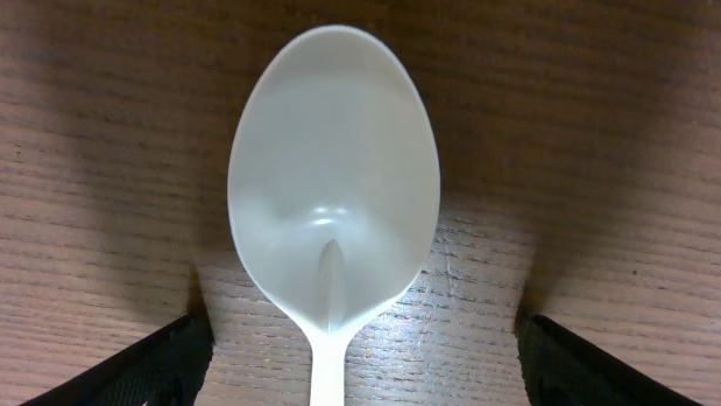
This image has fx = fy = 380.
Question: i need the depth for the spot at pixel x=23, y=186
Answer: 7.7 cm.

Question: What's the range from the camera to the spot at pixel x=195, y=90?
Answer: 6.9 cm.

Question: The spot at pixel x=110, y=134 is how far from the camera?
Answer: 7.2 cm.

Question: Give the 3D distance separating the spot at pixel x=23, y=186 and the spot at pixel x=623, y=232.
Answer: 13.0 cm.

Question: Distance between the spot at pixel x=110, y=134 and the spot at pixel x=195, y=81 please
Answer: 2.1 cm.

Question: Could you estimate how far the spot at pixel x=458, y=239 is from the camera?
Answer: 8.5 cm.

